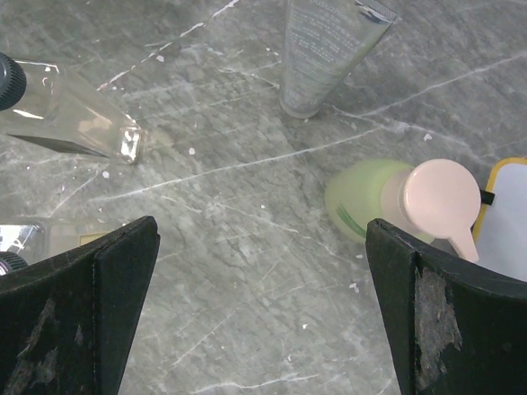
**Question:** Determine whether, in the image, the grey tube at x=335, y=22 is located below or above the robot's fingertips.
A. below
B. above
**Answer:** B

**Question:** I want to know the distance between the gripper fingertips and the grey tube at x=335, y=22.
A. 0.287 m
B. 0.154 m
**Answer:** B

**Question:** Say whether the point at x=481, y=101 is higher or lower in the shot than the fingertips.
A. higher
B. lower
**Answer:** A

